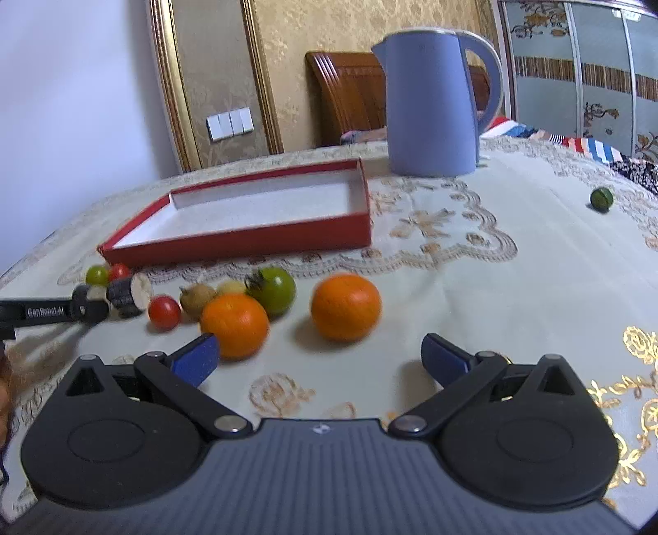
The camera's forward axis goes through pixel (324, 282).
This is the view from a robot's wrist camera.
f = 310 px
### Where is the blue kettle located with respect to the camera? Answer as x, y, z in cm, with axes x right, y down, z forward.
16.9, -19.2, 39.8

